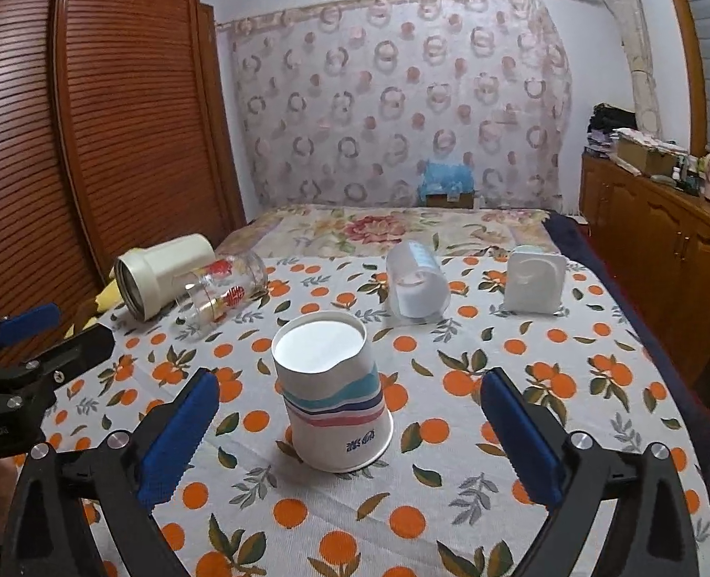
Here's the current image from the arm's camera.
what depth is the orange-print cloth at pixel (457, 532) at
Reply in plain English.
The depth at the orange-print cloth at pixel (457, 532) is 0.137 m.
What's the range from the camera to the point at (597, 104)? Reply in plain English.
Looking through the camera, the point at (597, 104) is about 1.440 m away.
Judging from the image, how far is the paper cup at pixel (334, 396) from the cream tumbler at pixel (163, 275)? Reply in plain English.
distance from the paper cup at pixel (334, 396) to the cream tumbler at pixel (163, 275) is roughly 0.311 m
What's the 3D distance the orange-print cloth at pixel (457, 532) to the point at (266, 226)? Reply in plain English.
Measured point to point, the orange-print cloth at pixel (457, 532) and the point at (266, 226) are 1.356 m apart.
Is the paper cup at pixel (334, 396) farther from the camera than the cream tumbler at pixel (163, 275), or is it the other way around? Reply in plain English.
Between the paper cup at pixel (334, 396) and the cream tumbler at pixel (163, 275), the one lying at greater depth is the cream tumbler.
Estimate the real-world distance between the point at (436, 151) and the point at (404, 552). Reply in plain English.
The distance separating the point at (436, 151) and the point at (404, 552) is roughly 2.161 m.
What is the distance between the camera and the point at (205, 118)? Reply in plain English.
Seen from the camera, the point at (205, 118) lies at a depth of 1.163 m.
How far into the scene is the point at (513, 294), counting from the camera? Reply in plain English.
Measured from the camera, the point at (513, 294) is 0.301 m away.
